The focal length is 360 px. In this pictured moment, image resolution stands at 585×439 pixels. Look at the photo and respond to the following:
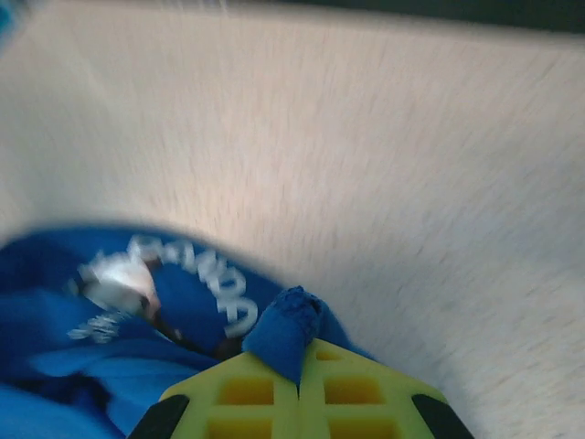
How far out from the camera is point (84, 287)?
0.972ft

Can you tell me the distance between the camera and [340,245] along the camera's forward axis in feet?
0.999

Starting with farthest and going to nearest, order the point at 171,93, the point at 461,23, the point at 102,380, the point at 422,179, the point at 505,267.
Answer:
the point at 171,93 → the point at 461,23 → the point at 422,179 → the point at 505,267 → the point at 102,380

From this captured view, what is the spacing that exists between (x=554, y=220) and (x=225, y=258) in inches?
10.55

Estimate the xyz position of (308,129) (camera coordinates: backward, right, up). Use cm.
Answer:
(-35.7, 1.5, 9.3)

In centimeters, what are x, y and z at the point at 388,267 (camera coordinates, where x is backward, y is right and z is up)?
(-28.9, 7.7, -3.6)

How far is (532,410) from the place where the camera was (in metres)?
0.234

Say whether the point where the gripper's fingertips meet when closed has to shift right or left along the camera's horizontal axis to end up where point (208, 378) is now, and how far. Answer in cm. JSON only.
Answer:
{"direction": "left", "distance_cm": 1.8}

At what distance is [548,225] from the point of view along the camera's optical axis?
0.276 metres

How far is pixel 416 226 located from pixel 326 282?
0.088m

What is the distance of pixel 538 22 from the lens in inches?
13.16

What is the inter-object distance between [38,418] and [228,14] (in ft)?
1.492

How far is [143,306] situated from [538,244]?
0.308m

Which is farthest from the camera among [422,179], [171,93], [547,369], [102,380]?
[171,93]

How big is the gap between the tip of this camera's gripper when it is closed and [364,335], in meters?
0.195

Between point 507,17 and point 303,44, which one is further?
point 303,44

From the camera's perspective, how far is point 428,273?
0.281 meters

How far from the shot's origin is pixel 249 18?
1.440ft

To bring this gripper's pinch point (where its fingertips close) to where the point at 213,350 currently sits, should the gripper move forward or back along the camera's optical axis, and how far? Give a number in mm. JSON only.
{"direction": "forward", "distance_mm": 155}

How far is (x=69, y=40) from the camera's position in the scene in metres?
0.499

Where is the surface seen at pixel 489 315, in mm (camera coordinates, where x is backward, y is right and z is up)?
(-260, 144, -68)

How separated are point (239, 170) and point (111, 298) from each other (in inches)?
6.34

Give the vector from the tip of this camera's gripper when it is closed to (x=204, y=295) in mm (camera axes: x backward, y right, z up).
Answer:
(-183, -70, -21)

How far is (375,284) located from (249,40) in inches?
12.68

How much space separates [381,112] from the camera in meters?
0.347

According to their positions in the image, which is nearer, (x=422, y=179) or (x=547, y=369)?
(x=547, y=369)

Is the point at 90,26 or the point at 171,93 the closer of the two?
the point at 171,93
